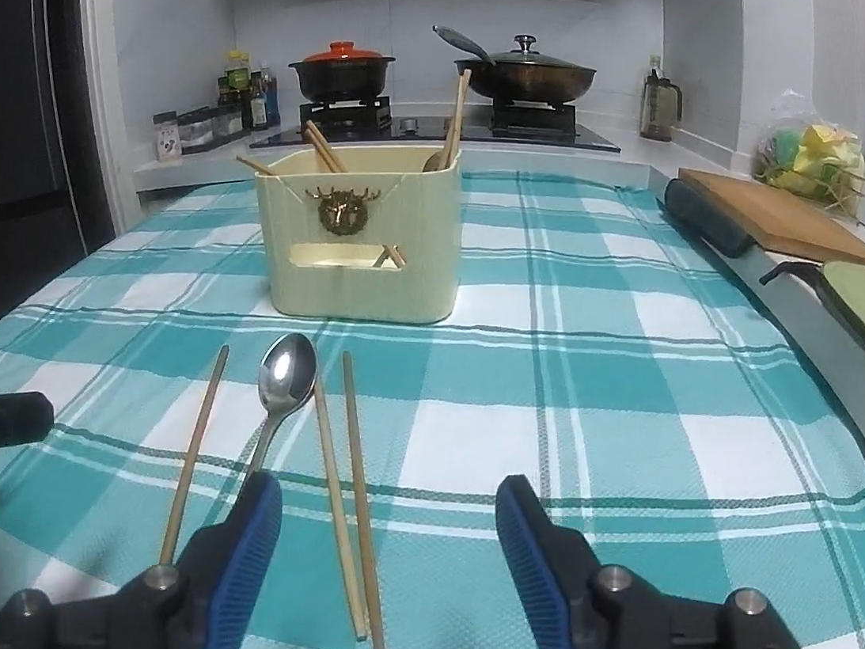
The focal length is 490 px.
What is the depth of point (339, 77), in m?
0.950
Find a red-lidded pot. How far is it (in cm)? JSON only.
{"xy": [343, 71], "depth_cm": 93.9}
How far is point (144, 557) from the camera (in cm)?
20.9
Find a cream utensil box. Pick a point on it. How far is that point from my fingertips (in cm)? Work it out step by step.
Where the fingertips would meet: at (390, 487), depth ≈ 12.9 cm
Cream utensil box: at (363, 237), depth ≈ 36.0 cm
Ahead = object depth - fingertip depth = 36.0 - 12.9 = 23.1 cm
Right of the fingertips ≈ -1.8 cm
Down from the fingertips ≈ -12.3 cm
Straight-line distance = sqrt(ahead^2 + right^2 + down^2) = sqrt(23.1^2 + (-1.8)^2 + (-12.3)^2) = 26.2 cm
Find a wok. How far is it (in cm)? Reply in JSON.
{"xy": [525, 75], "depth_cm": 83.3}
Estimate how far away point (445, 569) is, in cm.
20.6
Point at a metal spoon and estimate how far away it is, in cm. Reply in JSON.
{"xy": [280, 396], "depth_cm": 30.6}
